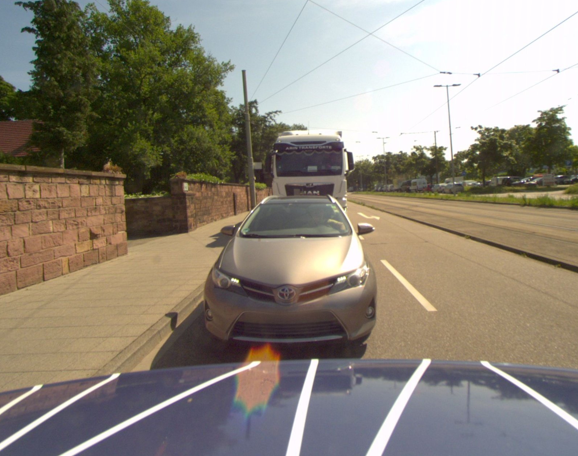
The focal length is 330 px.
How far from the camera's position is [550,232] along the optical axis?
9.43m

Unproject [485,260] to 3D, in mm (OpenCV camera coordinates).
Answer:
(4299, 702, 6957)

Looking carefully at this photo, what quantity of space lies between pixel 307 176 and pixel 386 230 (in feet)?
13.9

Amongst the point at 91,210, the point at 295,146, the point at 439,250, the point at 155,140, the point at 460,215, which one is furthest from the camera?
the point at 155,140

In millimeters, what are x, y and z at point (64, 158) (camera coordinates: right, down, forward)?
(-9489, -3051, 14793)

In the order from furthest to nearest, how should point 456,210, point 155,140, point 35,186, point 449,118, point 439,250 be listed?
point 155,140 > point 449,118 > point 456,210 > point 439,250 > point 35,186

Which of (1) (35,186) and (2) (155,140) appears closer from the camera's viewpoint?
(1) (35,186)

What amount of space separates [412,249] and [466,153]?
139 ft

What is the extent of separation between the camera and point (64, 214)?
6577 mm

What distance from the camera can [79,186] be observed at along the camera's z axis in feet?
22.8

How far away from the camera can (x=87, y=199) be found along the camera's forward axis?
283 inches

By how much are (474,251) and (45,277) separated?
9062mm

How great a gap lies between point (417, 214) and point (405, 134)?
9313mm

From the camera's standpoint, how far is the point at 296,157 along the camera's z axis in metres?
10.6

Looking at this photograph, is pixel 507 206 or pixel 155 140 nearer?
pixel 507 206

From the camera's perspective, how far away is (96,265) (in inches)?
293

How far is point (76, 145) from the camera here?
1458 cm

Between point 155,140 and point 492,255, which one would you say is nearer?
point 492,255

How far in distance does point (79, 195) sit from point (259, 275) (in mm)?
5493

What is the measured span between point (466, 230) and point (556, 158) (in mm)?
37079

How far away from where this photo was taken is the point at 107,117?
1013 inches

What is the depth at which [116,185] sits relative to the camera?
819 centimetres

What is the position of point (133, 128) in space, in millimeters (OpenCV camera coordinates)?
(-10796, -7078, 23722)
